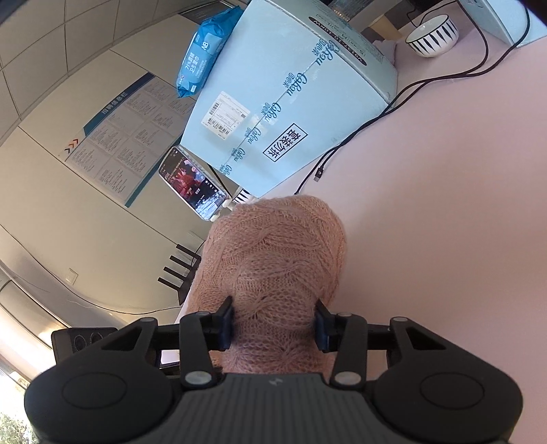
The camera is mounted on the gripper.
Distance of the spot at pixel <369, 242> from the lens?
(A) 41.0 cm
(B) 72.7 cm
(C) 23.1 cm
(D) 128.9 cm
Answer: C
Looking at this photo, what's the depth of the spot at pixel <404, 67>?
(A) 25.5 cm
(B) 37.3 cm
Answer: B
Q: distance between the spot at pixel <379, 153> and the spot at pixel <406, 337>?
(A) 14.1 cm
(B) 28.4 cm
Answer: B
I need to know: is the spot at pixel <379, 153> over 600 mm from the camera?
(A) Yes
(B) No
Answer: B
